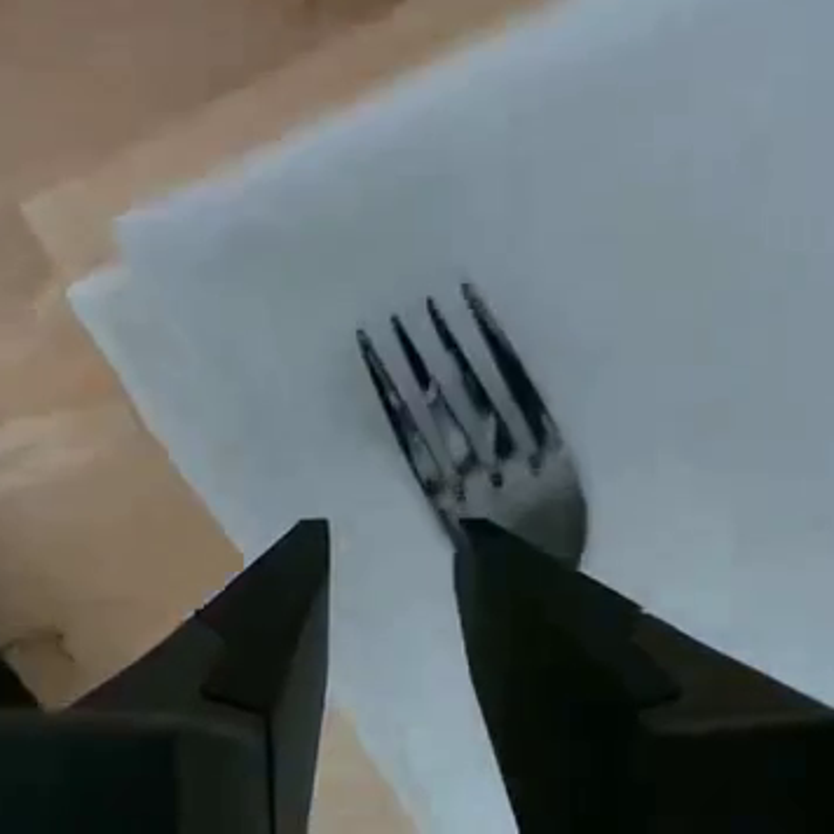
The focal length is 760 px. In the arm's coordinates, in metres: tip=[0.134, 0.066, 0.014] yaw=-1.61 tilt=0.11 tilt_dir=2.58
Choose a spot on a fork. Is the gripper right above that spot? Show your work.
Fork: pixel (483, 425)
Spot straight below the gripper: (391, 466)
Error right in the image ≈ 0.016 m
Error up in the image ≈ 0.009 m
Image right, in the arm's axes = (cos(yaw), sin(yaw)) = (cos(-1.61), sin(-1.61)) = (-0.039, -0.999)
Image up, in the arm's axes = (-sin(yaw), cos(yaw)) = (0.999, -0.039)
Move = error right * image right + error up * image up = 0.016 * (-0.039, -0.999) + 0.009 * (0.999, -0.039) = (0.008, -0.016) m
Target = tip + move = (0.134, 0.066) + (0.008, -0.016) = (0.142, 0.050) m
Length of the move = sqrt(0.008^2 + (-0.016)^2) = 0.018 m
Lined up (within 0.02 m)? 0.018 < 0.02, so yes
